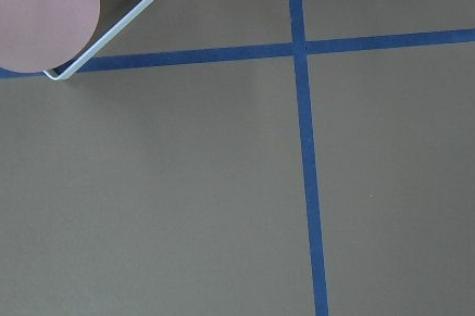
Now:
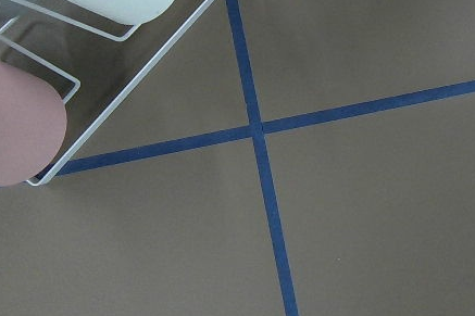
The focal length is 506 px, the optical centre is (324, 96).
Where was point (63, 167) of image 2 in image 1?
[86, 64]
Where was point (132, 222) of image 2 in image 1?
[155, 131]
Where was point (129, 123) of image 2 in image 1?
[162, 24]
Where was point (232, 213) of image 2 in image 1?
[263, 134]
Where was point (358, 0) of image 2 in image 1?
out of view
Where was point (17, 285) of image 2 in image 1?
[27, 183]
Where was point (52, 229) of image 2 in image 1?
[69, 129]
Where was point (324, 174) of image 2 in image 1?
[366, 104]
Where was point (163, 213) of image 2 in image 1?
[190, 125]
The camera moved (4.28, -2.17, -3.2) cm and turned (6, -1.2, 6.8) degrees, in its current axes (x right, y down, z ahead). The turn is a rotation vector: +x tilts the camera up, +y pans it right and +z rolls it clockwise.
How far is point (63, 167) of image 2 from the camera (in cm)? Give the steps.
Same point in image 1: (86, 64)
Lens distortion: small
Corrected for the turn = (86, 64) rotated by (-6, 1.2, -6.8) degrees = (99, 145)
Shift in x = 99 - 63 = 36 px
Pixels from centre = 99 - 324 = -225 px
Depth = (focal length * move right - pixels from centre * move ahead) / shift = (506 * 4.28 - (-225) * (-3.2)) / 36 = (2165.68 - 720) / 36 = 1445.68 / 36 = 40.2 cm
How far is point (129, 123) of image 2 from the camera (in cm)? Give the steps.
Same point in image 1: (162, 24)
Lens distortion: small
Corrected for the turn = (162, 24) rotated by (-6, 1.2, -6.8) degrees = (171, 96)
Shift in x = 171 - 129 = 42 px
Pixels from centre = 171 - 324 = -153 px
Depth = (focal length * move right - pixels from centre * move ahead) / shift = (506 * 4.28 - (-153) * (-3.2)) / 42 = (2165.68 - 489.6) / 42 = 1676.08 / 42 = 39.9 cm
